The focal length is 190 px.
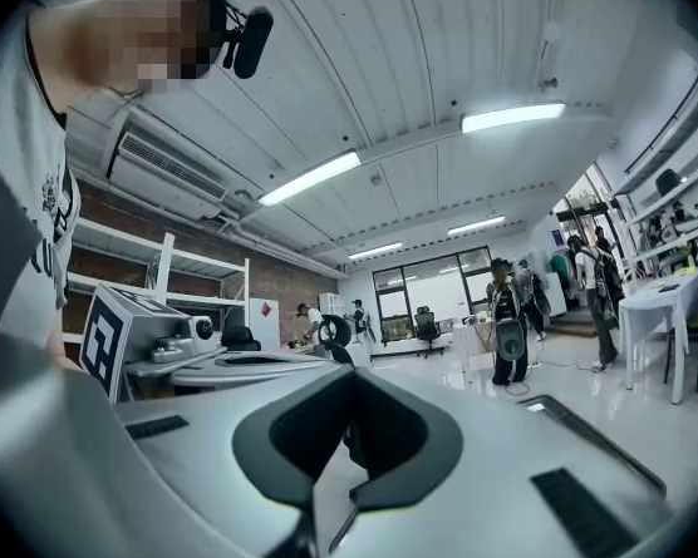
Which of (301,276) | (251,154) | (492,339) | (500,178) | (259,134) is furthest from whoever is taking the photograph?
(301,276)

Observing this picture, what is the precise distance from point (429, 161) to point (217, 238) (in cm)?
287.2

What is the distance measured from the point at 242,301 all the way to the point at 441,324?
12.191 ft

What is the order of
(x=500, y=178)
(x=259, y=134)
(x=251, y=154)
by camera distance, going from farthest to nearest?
(x=500, y=178), (x=251, y=154), (x=259, y=134)

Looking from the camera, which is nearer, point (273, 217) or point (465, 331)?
point (465, 331)

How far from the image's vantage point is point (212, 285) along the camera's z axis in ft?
6.835

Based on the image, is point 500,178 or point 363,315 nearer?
point 500,178

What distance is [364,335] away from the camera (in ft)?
13.644

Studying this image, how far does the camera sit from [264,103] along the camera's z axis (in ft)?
3.406

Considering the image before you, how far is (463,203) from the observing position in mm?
2691

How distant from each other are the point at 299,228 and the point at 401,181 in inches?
68.28

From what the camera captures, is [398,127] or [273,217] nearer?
[398,127]

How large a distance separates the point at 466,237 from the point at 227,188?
4.503 metres

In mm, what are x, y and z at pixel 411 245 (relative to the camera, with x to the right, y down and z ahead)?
(1398, -756, 4081)

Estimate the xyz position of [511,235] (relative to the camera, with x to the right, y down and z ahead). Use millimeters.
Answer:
(3691, -951, 3420)

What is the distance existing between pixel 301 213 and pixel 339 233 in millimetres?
902

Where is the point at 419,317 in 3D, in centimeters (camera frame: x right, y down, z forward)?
(153.5, 85.9, 394.2)

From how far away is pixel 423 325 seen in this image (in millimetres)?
3903

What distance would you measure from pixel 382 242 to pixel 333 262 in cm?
126.4

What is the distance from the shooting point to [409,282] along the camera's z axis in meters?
4.079

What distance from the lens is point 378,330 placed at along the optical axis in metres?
4.188

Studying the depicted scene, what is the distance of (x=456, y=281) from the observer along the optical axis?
3752 mm

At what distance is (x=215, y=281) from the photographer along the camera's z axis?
2.118 m
